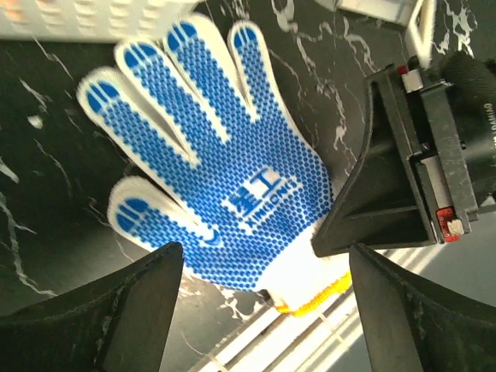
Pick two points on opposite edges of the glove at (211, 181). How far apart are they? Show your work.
Actual span ~ 17.7 cm
Endpoints: (143, 40), (262, 288)
Apparent span = sqrt((262 - 143)**2 + (288 - 40)**2) = 275 px
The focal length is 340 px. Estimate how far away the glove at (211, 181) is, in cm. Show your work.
Depth = focal length * actual span / apparent span = 340 * 17.7 / 275 = 21.9 cm
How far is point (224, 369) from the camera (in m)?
0.263
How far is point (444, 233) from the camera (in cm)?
18.1
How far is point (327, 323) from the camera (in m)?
0.304
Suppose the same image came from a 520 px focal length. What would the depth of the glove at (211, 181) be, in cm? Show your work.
Depth = focal length * actual span / apparent span = 520 * 17.7 / 275 = 33.5 cm
